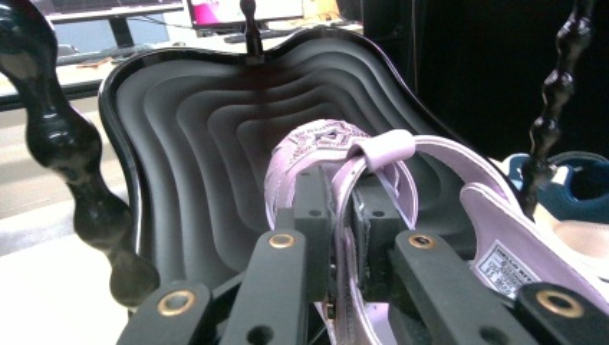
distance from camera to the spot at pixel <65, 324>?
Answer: ~298 mm.
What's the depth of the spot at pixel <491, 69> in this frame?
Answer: ~1270 mm.
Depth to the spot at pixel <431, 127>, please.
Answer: ~287 mm.
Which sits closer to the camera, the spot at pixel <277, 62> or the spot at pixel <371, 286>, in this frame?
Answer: The spot at pixel <371, 286>.
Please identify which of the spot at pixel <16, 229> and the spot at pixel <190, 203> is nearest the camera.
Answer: The spot at pixel <190, 203>.
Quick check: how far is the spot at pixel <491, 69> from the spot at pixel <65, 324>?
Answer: ~1504 mm.
